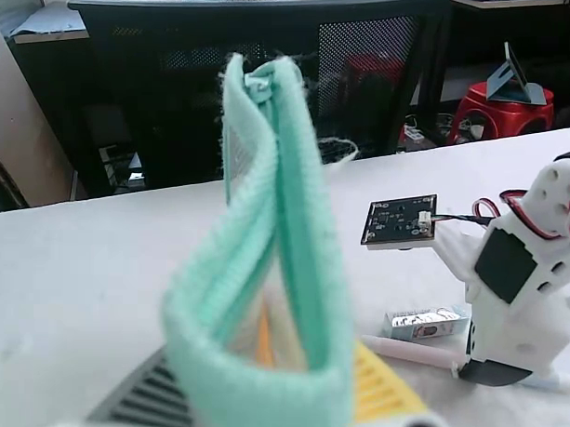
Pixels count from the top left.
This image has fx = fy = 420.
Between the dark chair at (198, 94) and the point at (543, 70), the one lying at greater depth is the point at (543, 70).
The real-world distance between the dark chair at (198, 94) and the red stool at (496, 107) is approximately 140 cm.
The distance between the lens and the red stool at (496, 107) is 160 cm.
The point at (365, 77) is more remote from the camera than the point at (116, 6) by 16 cm.
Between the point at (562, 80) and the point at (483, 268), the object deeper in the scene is the point at (562, 80).
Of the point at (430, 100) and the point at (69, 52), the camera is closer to the point at (69, 52).
